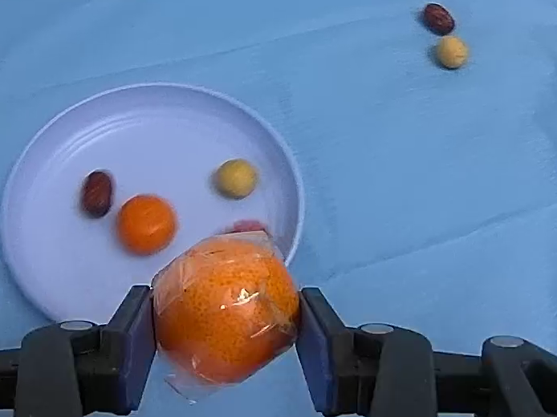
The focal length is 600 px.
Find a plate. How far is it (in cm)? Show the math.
Pixel: (54, 174)
Edges: (0, 241), (285, 145)
Span in the image = sqrt((285 - 0)**2 + (241 - 145)**2) = 301 px
Real span ~ 20.2 cm
Depth = focal length * real span / span in the image = 600 * 20.2 / 301 = 40.3 cm
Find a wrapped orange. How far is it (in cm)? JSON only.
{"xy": [227, 320], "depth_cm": 12.8}
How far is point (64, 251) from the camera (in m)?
0.379
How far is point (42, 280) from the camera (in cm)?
36.1
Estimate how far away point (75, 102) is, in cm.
46.2
